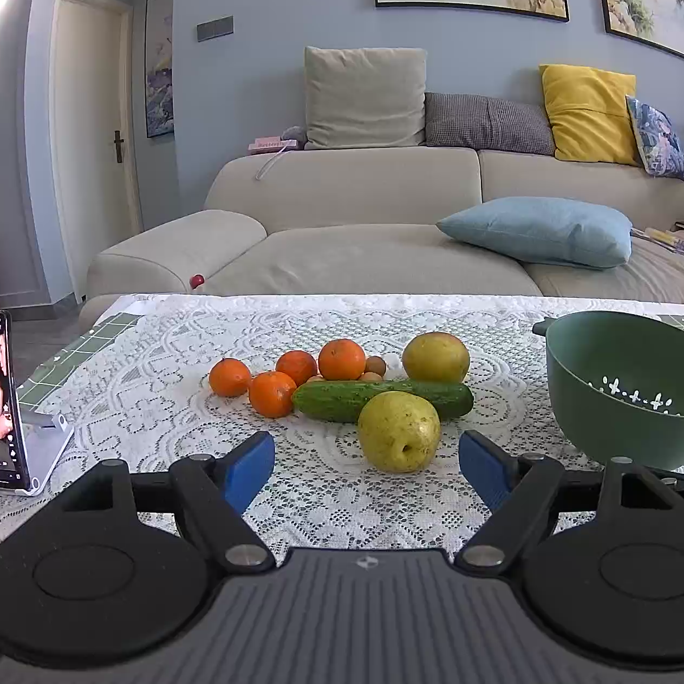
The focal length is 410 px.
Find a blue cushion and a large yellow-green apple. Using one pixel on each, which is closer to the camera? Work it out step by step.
Blue cushion: pixel (536, 230), depth ≈ 80.1 cm
Large yellow-green apple: pixel (398, 425), depth ≈ 27.8 cm
Compare the depths: 27.8 < 80.1
Answer: large yellow-green apple
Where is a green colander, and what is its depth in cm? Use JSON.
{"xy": [639, 389], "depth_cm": 36.8}
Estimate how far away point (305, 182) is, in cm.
132.0
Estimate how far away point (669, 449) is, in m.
0.225
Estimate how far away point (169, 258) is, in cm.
85.9
